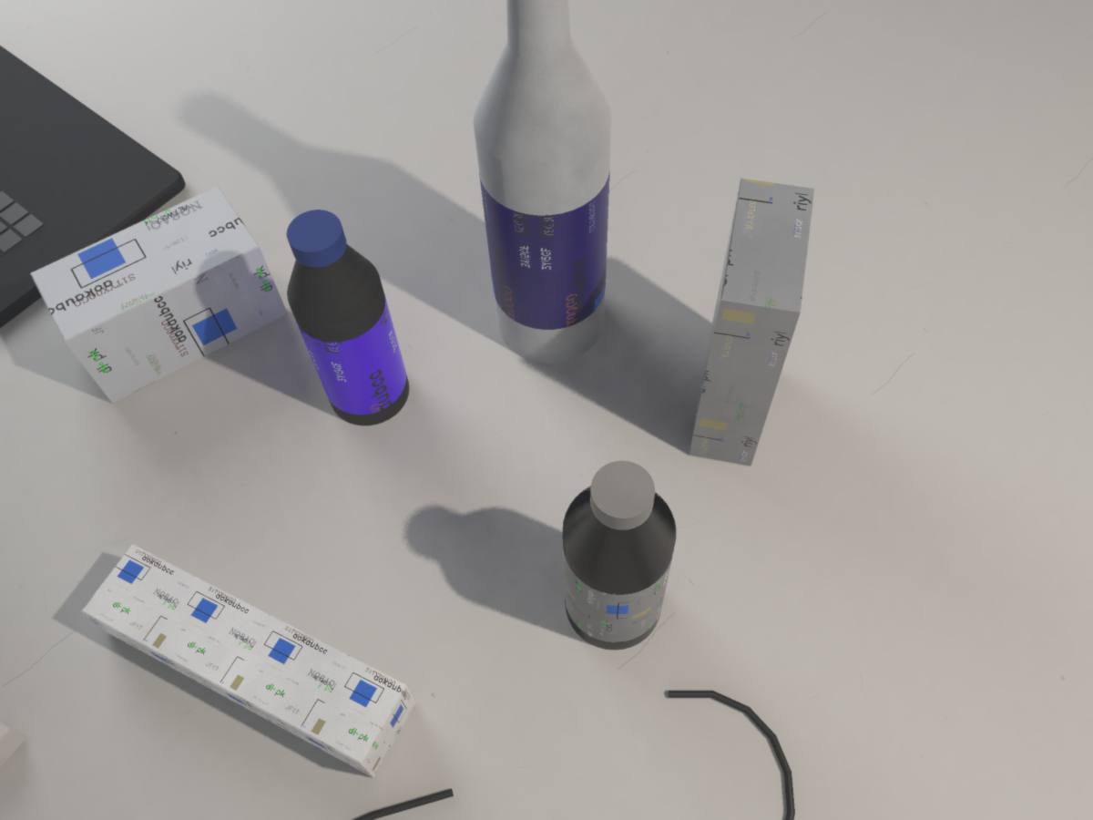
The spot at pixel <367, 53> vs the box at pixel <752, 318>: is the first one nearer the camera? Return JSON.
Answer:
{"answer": false}
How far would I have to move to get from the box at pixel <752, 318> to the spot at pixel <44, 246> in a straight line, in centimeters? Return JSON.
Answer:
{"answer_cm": 53.6}
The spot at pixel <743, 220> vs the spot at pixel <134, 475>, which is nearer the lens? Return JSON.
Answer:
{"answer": "spot at pixel <743, 220>"}
